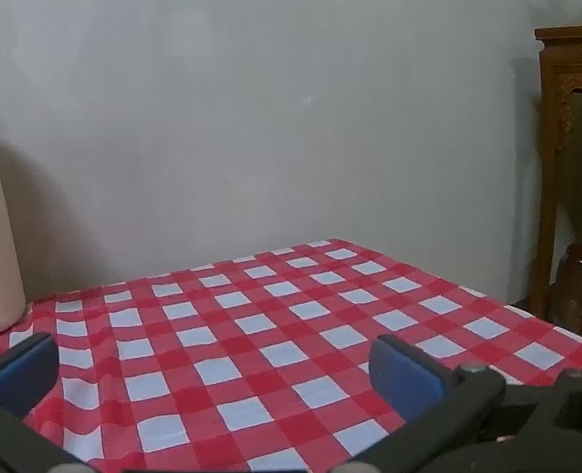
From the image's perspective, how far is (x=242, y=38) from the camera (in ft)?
1.91

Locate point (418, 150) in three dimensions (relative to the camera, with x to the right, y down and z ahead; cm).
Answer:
(21.0, -13.6, 75.4)

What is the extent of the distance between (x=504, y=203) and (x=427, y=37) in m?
0.36

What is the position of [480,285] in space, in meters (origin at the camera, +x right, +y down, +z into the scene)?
(0.380, 0.098, 0.902)

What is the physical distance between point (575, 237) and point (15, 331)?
1098mm

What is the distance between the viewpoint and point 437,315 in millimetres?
414

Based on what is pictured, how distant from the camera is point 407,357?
4.47 inches

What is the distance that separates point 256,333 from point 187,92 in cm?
31.8

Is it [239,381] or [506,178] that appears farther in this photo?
[506,178]

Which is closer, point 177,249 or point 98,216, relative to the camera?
point 98,216

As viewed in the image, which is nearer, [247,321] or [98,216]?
[247,321]

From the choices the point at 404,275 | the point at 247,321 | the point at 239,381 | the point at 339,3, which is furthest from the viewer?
the point at 339,3

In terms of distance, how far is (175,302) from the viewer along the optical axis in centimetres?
47.6

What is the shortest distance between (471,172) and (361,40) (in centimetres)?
32.4

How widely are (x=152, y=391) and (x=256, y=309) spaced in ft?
0.50

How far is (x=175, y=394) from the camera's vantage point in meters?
0.32

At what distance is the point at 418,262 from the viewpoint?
799mm

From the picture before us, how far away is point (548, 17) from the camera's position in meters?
0.89

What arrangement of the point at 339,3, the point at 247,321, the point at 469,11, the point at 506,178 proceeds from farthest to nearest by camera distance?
the point at 506,178
the point at 469,11
the point at 339,3
the point at 247,321

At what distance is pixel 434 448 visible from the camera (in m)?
0.07

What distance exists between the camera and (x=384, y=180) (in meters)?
0.73

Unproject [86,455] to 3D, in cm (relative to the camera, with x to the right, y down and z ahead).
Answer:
(-11.4, 13.0, 24.1)

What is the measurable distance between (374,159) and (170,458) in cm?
55.9
